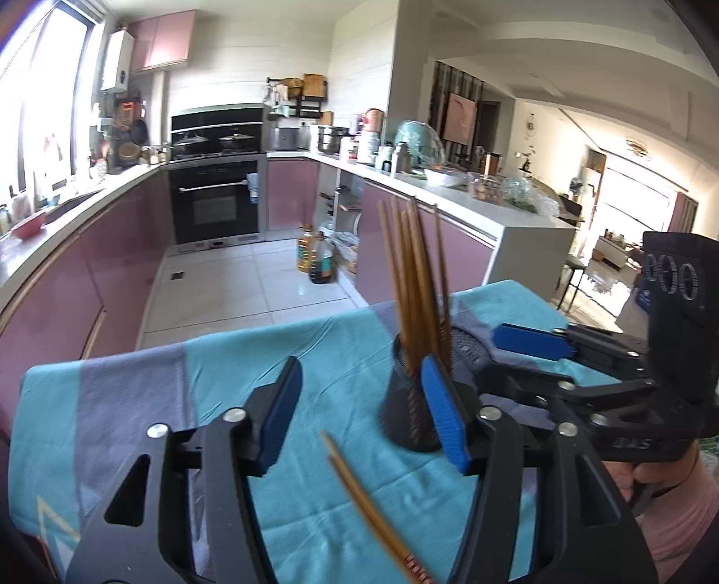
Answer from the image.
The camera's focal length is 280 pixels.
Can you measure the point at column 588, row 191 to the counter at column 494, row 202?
~6.12m.

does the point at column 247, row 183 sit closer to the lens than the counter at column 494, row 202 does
Nope.

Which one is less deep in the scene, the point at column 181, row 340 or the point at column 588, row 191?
The point at column 181, row 340.

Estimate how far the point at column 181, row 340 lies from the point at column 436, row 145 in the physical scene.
~1.87m.

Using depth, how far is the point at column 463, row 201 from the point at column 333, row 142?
~1.42m.

